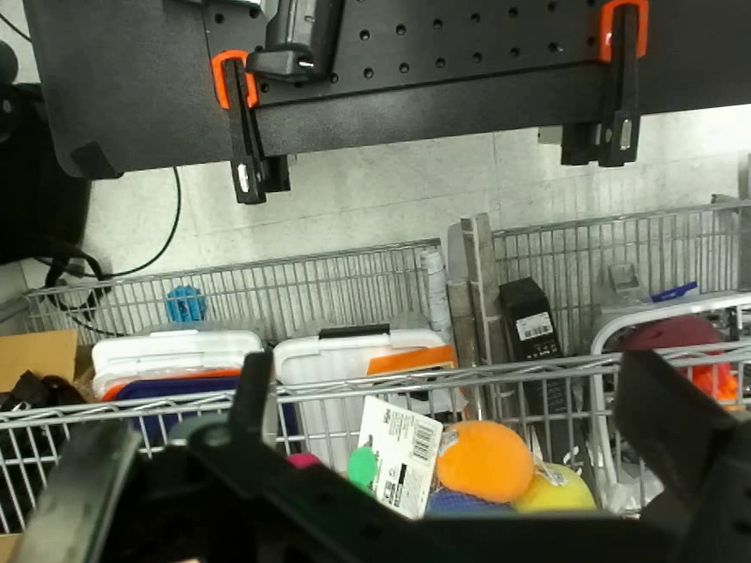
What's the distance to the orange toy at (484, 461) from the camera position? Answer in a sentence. The orange toy at (484, 461) has a depth from the camera of 0.529 meters.
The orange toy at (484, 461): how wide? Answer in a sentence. The width across the orange toy at (484, 461) works out to 0.079 meters.
